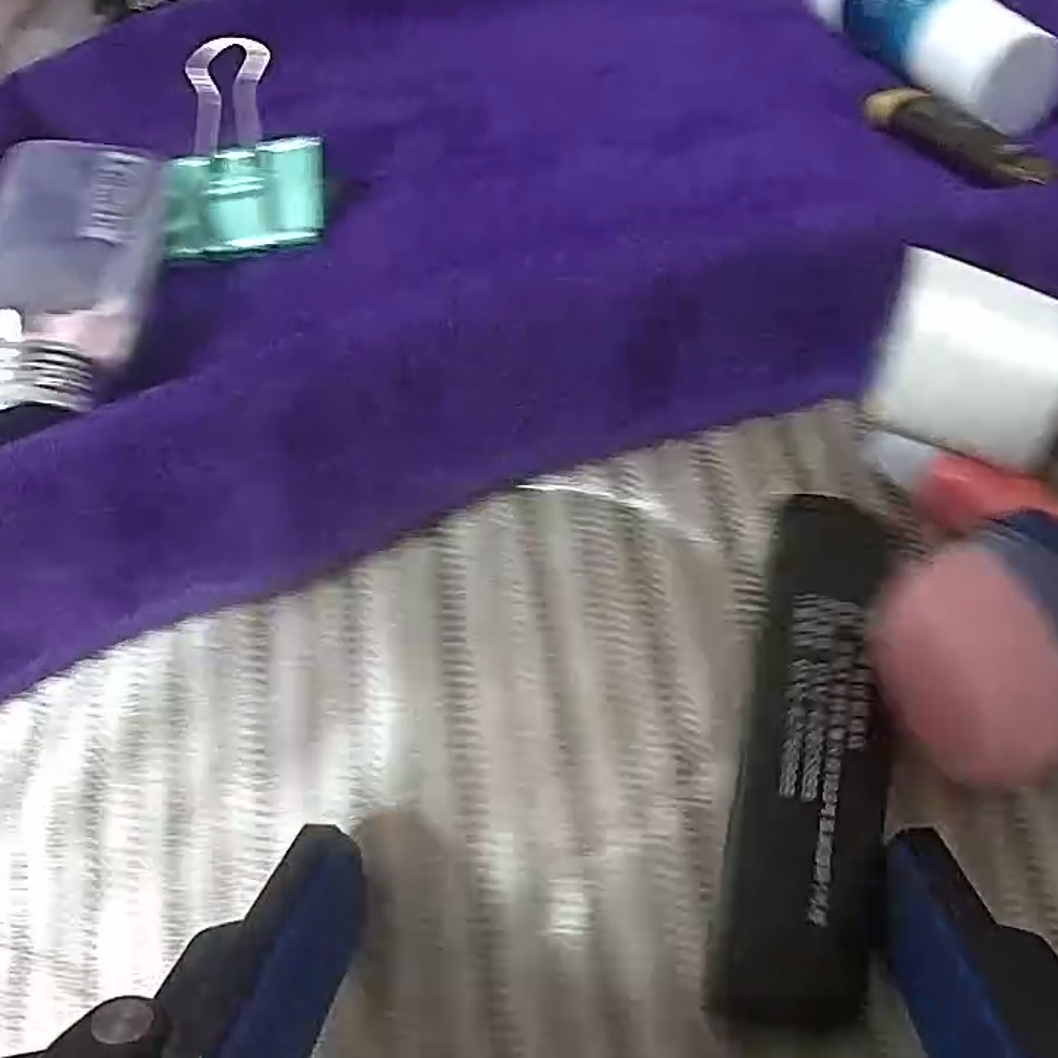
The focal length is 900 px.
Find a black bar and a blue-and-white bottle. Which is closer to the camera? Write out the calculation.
Black bar: pixel (804, 750), depth ≈ 11.5 cm
Blue-and-white bottle: pixel (935, 27), depth ≈ 19.3 cm
Depths: 11.5 < 19.3
Closer: black bar
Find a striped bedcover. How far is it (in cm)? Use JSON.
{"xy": [485, 706], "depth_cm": 13.4}
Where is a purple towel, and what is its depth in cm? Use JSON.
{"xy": [515, 238], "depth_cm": 18.4}
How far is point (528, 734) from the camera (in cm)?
13.2
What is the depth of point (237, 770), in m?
0.13
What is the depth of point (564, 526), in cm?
15.1
